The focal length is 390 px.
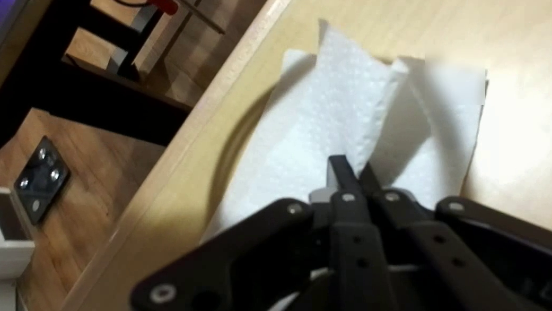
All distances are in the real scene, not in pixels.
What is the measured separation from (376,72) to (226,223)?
0.11 metres

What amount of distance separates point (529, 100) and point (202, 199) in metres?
0.17

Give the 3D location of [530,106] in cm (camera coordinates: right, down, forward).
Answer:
(10.1, -1.9, 15.3)

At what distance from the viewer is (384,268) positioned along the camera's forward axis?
0.290 ft

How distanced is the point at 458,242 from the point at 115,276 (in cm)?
22.3

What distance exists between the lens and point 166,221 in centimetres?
24.0

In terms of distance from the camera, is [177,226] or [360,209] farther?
[177,226]

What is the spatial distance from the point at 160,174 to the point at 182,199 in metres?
0.03

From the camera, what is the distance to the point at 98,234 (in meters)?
1.38

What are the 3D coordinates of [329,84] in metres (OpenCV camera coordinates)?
(0.024, -0.032, 0.174)

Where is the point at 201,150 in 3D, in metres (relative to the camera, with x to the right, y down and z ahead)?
(-0.046, -0.003, 0.238)

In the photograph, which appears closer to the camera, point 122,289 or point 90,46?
point 122,289

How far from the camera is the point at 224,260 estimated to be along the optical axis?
0.10 meters

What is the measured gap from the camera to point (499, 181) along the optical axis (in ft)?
0.50

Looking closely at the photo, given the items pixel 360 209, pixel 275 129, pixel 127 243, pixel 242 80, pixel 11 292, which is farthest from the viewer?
pixel 11 292

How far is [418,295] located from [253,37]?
18.6cm

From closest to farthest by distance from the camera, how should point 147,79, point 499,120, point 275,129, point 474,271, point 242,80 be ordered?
point 474,271 → point 499,120 → point 275,129 → point 242,80 → point 147,79

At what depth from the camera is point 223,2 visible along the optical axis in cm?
129.7

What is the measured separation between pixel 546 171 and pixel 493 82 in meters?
0.04

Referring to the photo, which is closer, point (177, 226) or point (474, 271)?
point (474, 271)

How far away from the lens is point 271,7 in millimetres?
232

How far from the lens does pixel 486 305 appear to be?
7.3 cm

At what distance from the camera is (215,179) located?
8.97 inches
